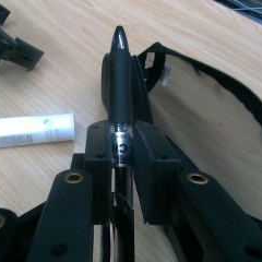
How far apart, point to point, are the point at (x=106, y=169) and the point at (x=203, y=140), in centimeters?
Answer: approx 19.1 centimeters
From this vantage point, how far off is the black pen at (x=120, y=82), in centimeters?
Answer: It's 12.8 centimeters away.
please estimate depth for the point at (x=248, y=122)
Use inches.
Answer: 7.3 inches or so.
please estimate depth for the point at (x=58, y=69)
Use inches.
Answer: About 10.4 inches.
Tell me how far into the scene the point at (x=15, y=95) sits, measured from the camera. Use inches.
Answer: That's 9.0 inches.
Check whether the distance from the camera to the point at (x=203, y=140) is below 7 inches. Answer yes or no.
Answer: no
